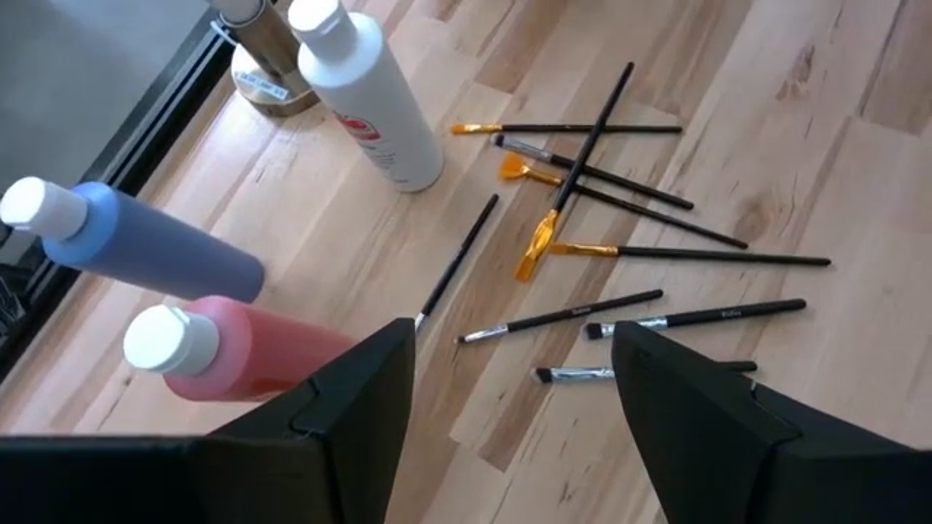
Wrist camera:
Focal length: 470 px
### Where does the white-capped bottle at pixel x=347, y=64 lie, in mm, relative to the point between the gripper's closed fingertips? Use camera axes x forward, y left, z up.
(135, 74, 124)

